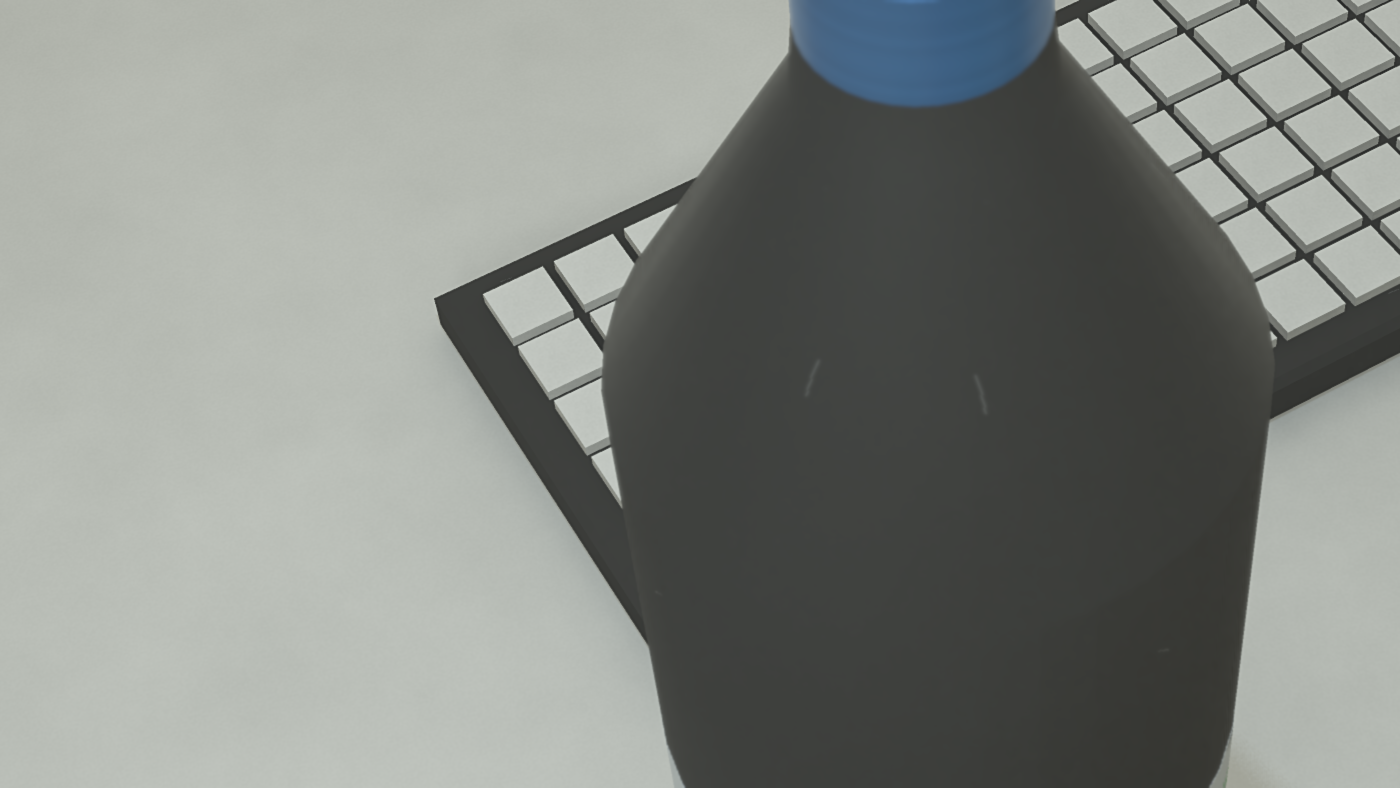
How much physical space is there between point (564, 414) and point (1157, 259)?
317mm

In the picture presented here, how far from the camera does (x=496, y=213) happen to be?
70.3 cm

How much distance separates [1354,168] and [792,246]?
370mm

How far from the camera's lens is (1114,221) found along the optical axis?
32.9 cm

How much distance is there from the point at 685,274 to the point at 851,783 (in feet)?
0.245

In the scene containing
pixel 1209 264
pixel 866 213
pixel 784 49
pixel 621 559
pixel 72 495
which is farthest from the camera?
pixel 784 49

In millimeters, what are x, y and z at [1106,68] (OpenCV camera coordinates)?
(101, -81, 696)

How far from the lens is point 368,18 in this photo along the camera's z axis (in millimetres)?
751

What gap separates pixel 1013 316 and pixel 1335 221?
352mm

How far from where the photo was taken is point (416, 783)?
60.3cm

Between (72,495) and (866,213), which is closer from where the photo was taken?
(866,213)

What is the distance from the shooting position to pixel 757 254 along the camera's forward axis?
33.1 cm

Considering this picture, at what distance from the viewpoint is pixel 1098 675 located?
0.354 m

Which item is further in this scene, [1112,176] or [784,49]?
[784,49]

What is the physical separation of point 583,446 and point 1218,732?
258 millimetres

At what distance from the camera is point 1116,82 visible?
0.689 metres

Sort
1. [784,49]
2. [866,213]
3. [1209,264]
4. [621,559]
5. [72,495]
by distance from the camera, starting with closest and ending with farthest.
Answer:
[866,213], [1209,264], [621,559], [72,495], [784,49]

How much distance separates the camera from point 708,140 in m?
0.712

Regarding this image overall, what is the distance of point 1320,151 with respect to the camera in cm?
66.9

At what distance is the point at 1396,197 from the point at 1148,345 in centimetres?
34.4

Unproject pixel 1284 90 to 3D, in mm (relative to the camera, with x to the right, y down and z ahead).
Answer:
(143, -74, 683)

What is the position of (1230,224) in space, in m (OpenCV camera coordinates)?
(0.125, -0.040, 0.658)
